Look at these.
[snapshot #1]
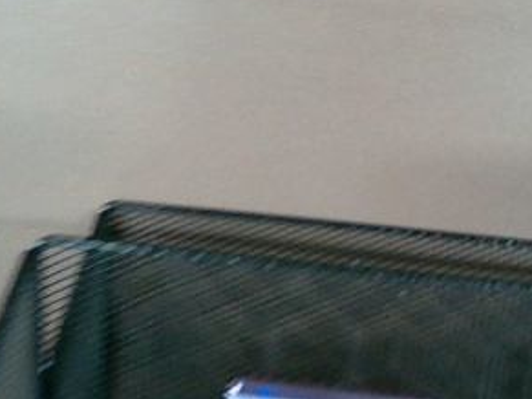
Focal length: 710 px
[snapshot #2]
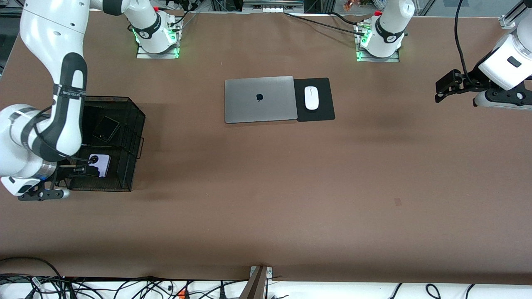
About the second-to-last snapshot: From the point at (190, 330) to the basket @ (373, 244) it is 8.7 cm.
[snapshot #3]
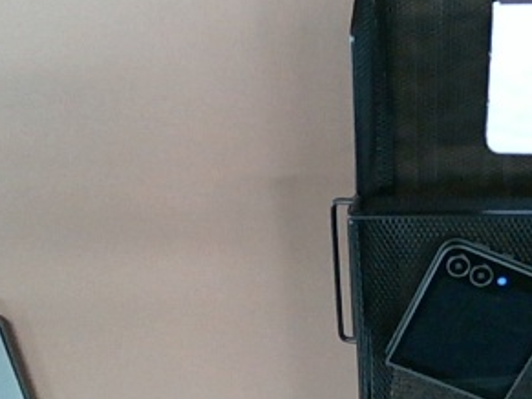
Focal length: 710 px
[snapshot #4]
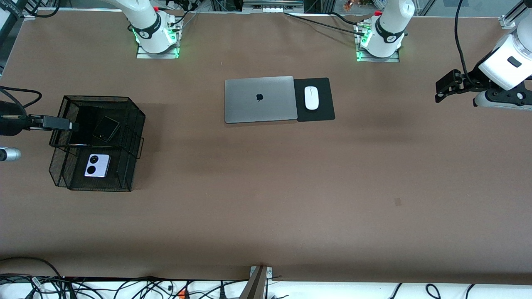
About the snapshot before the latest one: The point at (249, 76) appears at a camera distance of 50.7 cm.
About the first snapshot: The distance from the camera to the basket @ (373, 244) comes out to 29.4 cm.
